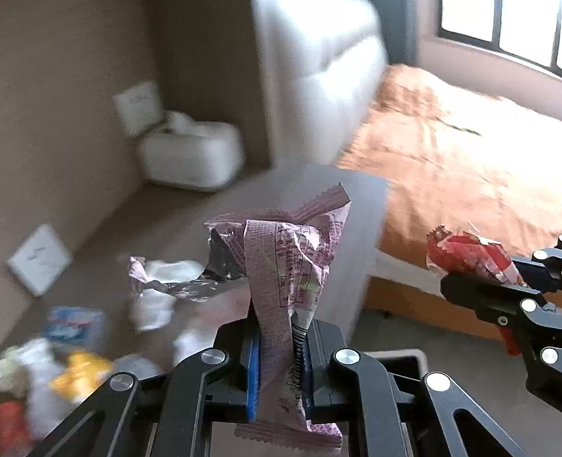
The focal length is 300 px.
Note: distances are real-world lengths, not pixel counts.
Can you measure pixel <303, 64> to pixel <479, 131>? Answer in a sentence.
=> The segment joining pixel <303, 64> and pixel <479, 131> has a length of 106.7 cm.
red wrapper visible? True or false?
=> True.
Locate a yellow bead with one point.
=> I don't see a yellow bead.
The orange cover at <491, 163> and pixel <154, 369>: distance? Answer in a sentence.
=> A straight line from the orange cover at <491, 163> to pixel <154, 369> would be 129.7 cm long.
